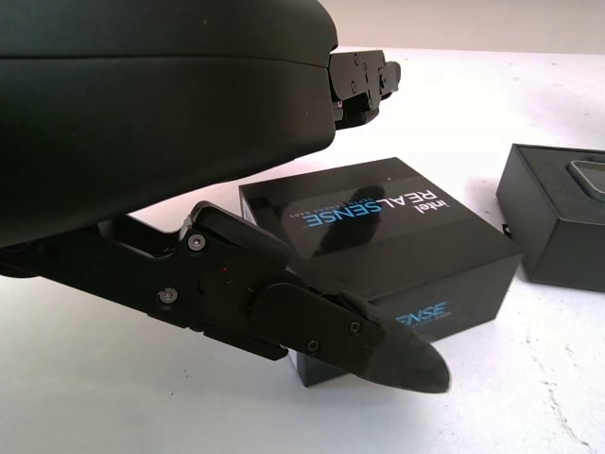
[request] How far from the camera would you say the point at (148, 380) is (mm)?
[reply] It's about 135 mm away.
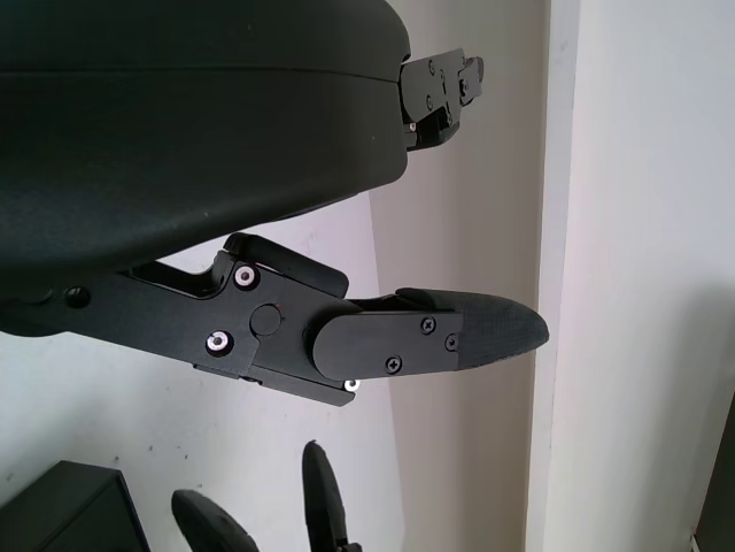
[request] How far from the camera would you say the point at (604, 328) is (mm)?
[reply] It's about 513 mm away.
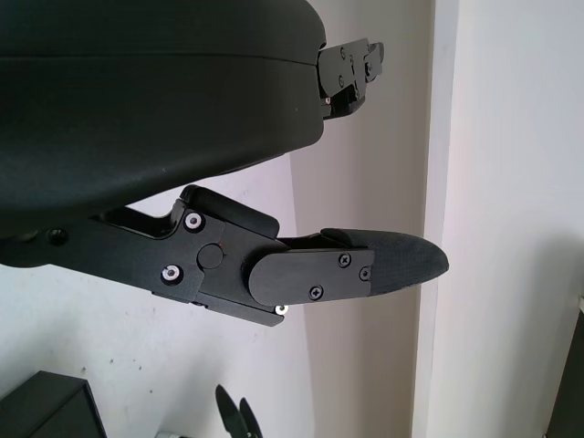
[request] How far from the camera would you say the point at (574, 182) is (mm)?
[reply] It's about 439 mm away.
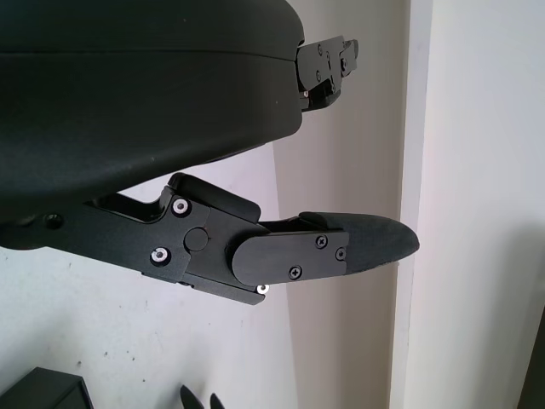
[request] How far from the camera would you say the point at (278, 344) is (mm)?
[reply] It's about 664 mm away.
